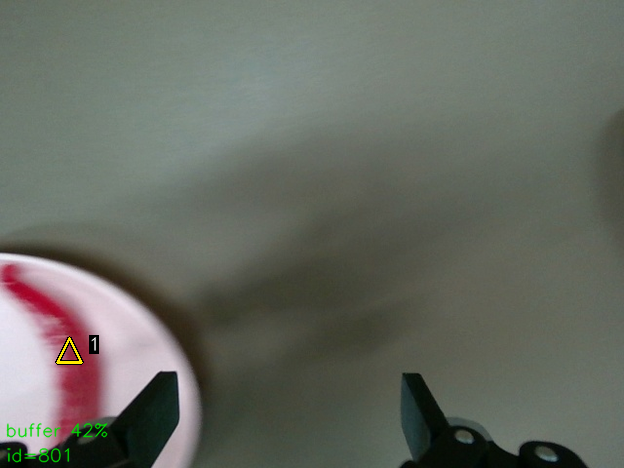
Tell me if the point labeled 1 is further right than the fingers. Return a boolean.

false

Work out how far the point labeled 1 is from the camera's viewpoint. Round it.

I'd say 22 cm.

